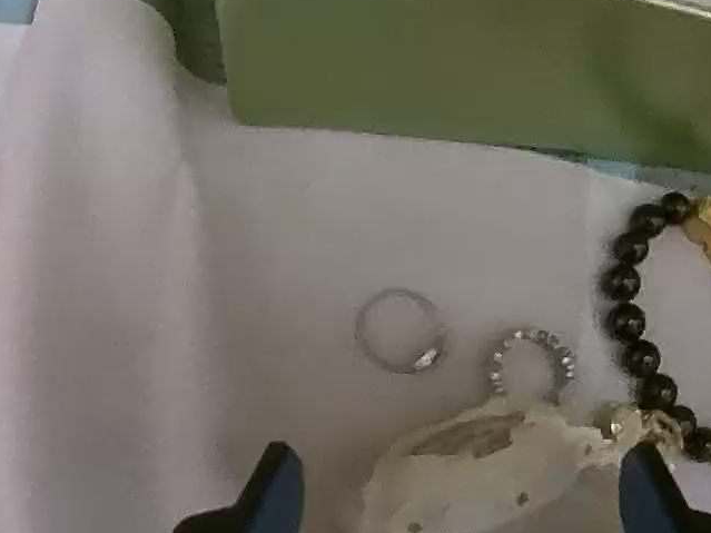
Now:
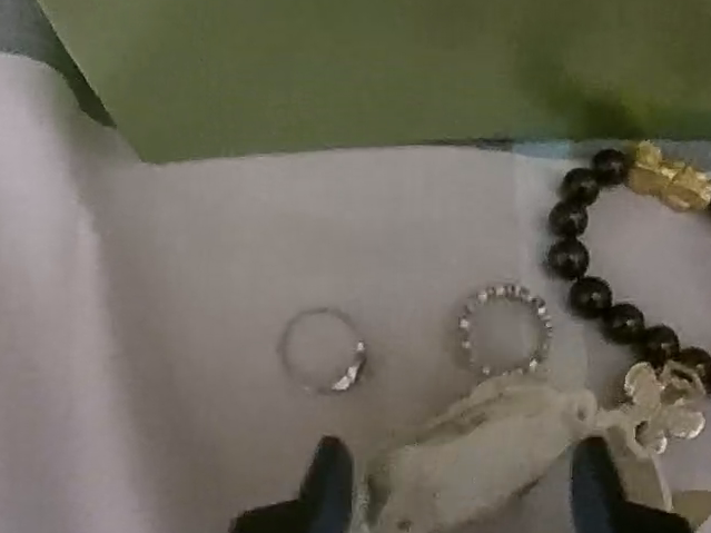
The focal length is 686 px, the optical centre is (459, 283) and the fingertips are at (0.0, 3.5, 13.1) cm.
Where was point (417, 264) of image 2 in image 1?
[496, 260]
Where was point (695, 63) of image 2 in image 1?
out of view
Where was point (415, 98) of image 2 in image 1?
[522, 107]
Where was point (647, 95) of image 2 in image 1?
[705, 134]
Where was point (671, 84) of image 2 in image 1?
out of view
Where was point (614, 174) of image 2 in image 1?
[676, 215]
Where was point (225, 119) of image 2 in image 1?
[339, 97]
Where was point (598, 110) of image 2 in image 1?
[662, 140]
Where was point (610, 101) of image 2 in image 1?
[674, 135]
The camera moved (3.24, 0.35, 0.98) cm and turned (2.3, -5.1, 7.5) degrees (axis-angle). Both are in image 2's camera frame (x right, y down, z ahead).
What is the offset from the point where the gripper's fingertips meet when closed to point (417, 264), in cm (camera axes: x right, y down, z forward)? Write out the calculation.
Match in image 1: (496, 260)
Lens distortion: small
Corrected for the turn = (496, 260) rotated by (-2.3, 5.1, -7.5) degrees = (556, 279)
Disparity in x = 556 - 417 = 139 px
Pixels from centre = 556 - 459 = 97 px
Depth = (focal length × move right - pixels from centre × move ahead) / disparity = (686 × 3.24 - 97 × 0.98) / 139 = (2222.64 - 95.06) / 139 = 2127.58 / 139 = 15.3 cm
Right of the camera = (x - centre x) × depth / focal length = (417 - 459) × 15.3 / 686 = -0.9 cm
Down from the camera = (y - centre y) × depth / focal length = (264 - 283) × 15.3 / 686 = -0.4 cm
Offset = (right, down, depth) - fingertips = (-0.9, -0.4, 15.3) - (0.0, 3.5, 13.1) = (-0.9, -3.9, 2.2) cm
Between the fingers? no
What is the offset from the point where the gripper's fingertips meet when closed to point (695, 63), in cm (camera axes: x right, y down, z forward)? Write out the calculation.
Match in image 1: out of view, so can't triangulate
Depth by eye ≈ 13.8 cm
Right of the camera ≈ 5.2 cm
Down from the camera ≈ -4.8 cm
Offset = (right, down, depth) - fingertips = (5.2, -4.8, 13.8) - (0.0, 3.5, 13.1) = (5.2, -8.3, 0.7) cm
Between the fingers? no
